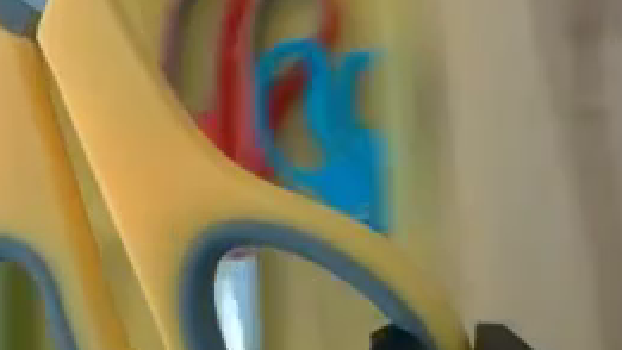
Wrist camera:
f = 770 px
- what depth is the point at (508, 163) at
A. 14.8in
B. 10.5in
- B. 10.5in
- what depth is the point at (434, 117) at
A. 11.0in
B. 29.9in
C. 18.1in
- A. 11.0in
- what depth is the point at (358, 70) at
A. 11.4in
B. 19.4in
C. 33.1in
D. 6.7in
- A. 11.4in
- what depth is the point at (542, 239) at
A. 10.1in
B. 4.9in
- A. 10.1in
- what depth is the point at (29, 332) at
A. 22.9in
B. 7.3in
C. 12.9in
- C. 12.9in
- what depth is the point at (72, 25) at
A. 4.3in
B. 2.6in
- A. 4.3in
